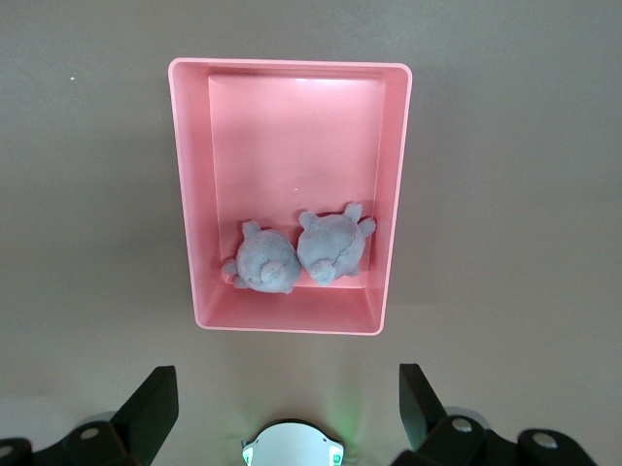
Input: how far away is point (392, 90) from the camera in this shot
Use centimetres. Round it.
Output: ~43 cm
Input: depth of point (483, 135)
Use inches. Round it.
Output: ~19 in
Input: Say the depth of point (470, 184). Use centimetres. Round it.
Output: ~50 cm
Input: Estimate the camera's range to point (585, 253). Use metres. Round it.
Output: ~0.54 m
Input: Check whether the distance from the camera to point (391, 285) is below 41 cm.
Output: no
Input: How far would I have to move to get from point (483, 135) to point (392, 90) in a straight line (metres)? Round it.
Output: ~0.14 m
